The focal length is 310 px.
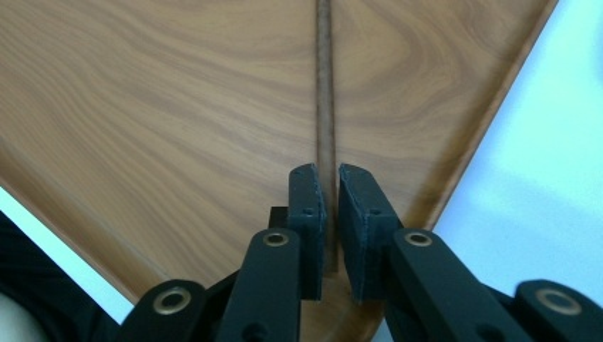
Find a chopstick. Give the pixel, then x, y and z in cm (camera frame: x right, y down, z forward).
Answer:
(326, 86), at (1.1, -3.6, 13.1)

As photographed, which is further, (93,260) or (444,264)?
(93,260)

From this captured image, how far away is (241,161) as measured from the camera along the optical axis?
0.128 metres

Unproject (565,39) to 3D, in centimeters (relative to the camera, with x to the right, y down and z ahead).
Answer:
(11.4, -5.6, 13.2)

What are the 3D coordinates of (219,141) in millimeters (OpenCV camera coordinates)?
(-34, -12, 131)

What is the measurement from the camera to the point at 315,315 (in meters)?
0.111

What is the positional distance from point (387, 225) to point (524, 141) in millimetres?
85

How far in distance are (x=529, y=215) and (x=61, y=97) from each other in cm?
20.8

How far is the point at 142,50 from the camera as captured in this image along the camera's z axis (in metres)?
0.149

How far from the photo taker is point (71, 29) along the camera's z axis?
15.8cm

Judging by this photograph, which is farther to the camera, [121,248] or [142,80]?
[142,80]

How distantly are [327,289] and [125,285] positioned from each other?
0.252 ft

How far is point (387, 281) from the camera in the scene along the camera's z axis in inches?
2.93

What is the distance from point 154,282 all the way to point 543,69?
0.180 m

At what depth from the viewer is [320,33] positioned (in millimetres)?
140

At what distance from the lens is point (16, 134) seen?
0.471 feet

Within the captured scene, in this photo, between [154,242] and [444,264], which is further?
[154,242]

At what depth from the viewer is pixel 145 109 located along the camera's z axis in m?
0.140
